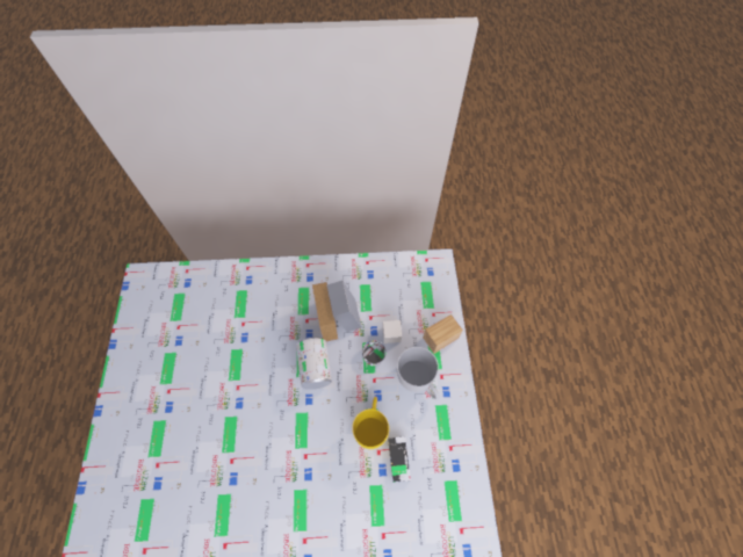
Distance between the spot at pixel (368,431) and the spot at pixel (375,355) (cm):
18.5
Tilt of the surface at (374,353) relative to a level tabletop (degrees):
1
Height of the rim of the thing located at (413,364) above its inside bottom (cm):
7.9
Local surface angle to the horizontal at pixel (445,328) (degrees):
0
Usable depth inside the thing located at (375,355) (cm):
2.4
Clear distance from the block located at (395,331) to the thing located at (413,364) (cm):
4.7
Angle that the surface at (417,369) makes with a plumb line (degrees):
89
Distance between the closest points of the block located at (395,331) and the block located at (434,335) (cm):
5.7
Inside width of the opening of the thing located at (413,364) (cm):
9.3
